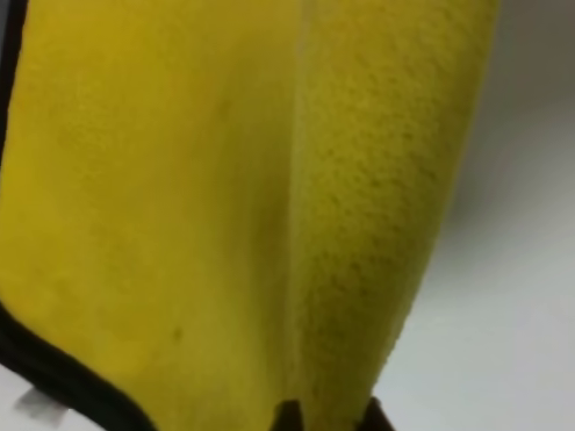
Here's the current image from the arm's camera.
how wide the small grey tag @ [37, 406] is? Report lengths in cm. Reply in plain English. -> Probably around 1.2 centimeters.
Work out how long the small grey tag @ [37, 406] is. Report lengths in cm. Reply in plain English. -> It measures roughly 1.9 centimeters.
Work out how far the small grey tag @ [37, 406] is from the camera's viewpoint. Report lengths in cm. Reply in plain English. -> About 29.2 centimeters from the camera.
